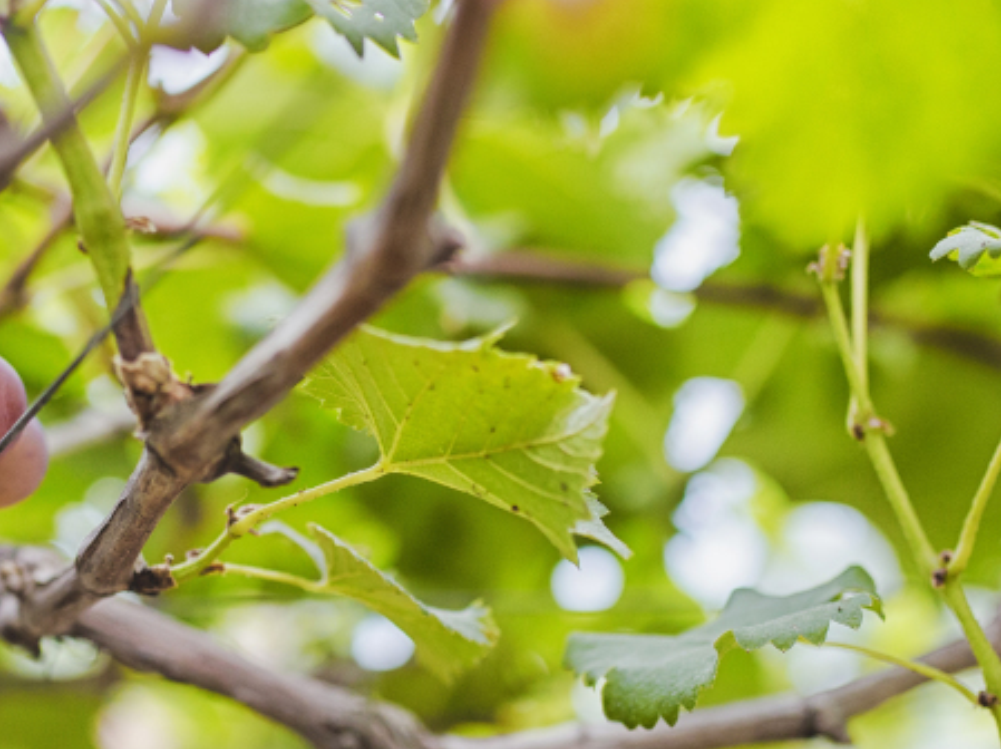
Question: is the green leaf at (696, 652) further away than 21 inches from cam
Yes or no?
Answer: No.

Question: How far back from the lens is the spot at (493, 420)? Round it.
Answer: 11 inches.

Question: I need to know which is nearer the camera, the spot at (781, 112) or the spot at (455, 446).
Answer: The spot at (781, 112).

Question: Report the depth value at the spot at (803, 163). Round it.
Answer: 8 inches.

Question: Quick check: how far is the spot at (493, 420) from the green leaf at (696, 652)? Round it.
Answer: 3 inches.

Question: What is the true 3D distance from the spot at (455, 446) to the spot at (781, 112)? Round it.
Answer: 3 inches.

